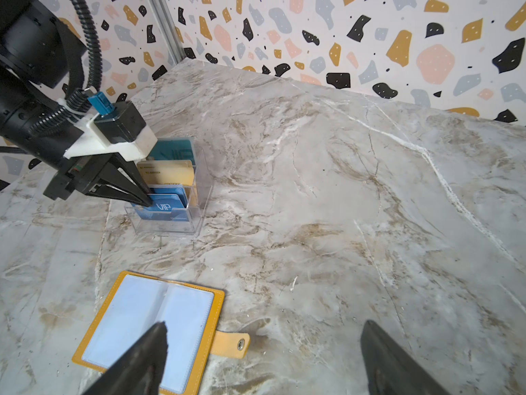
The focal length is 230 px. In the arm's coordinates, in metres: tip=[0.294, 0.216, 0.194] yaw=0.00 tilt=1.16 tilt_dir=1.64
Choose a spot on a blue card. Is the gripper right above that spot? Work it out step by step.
Blue card: pixel (168, 148)
Spot straight below the gripper: (290, 374)
Offset right in the picture ≈ -0.164 m
Offset up in the picture ≈ 0.265 m
Picture right, in the arm's axes = (cos(yaw), sin(yaw)) = (cos(0.00), sin(0.00)) = (1.000, 0.000)
Picture up, in the arm's axes = (-sin(yaw), cos(yaw)) = (0.000, 1.000)
Move = offset right * picture right + offset up * picture up = -0.164 * (1.000, 0.000) + 0.265 * (0.000, 1.000) = (-0.164, 0.265) m
New position = tip + move = (0.294, 0.216) + (-0.164, 0.265) = (0.130, 0.481) m
Length of the move = sqrt((-0.164)^2 + 0.265^2) = 0.312 m
Lined up (within 0.02 m)? 0.312 >= 0.02, so no
